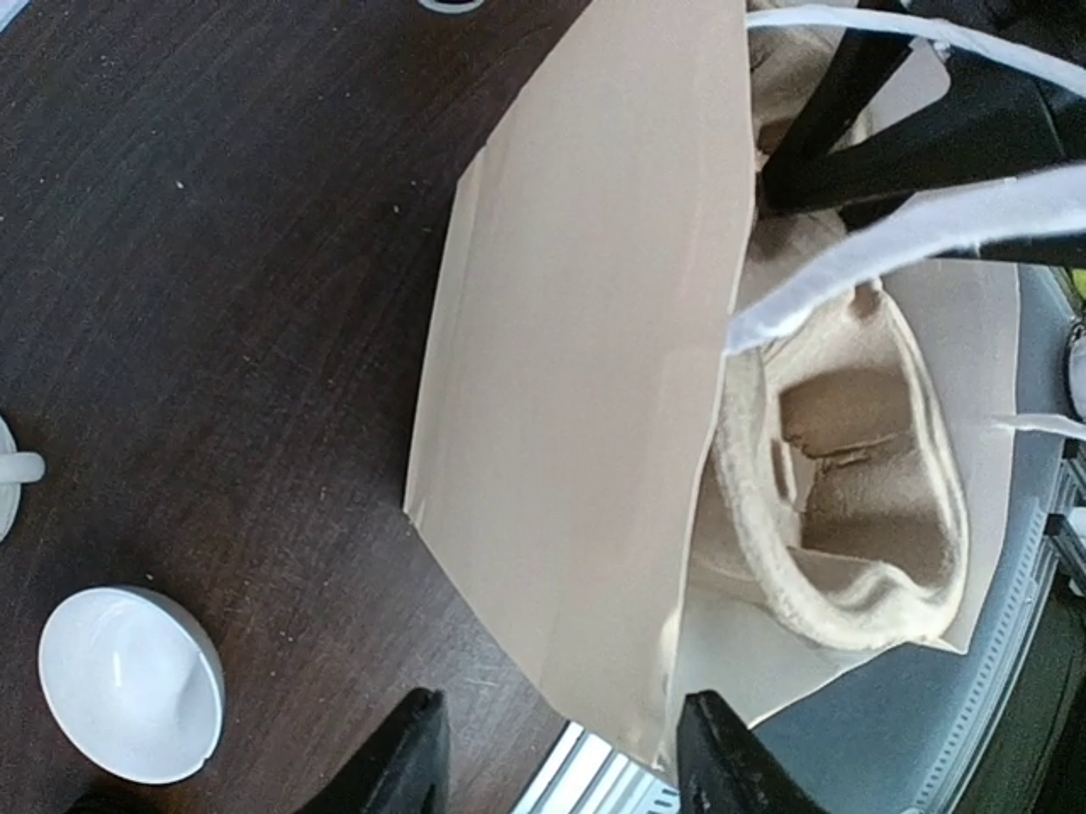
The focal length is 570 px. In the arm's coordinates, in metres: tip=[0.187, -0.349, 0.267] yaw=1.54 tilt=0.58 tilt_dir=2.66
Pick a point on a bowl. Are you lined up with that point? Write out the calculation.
Bowl: at (129, 670)
Where the gripper would land: (448, 546)
Offset right in the image ≈ -0.207 m
Offset up in the image ≈ -0.085 m
Image right, in the arm's axes = (cos(yaw), sin(yaw)) = (cos(1.54), sin(1.54)) = (0.031, 1.000)
Image up, in the arm's axes = (-sin(yaw), cos(yaw)) = (-1.000, 0.031)
Move = offset right * image right + offset up * image up = -0.207 * (0.031, 1.000) + (-0.085) * (-1.000, 0.031) = (0.079, -0.210) m
New position = tip + move = (0.187, -0.349) + (0.079, -0.210) = (0.266, -0.559) m
Length of the move = sqrt(0.079^2 + (-0.210)^2) = 0.224 m
Lined up (within 0.02 m)? 0.224 >= 0.02, so no
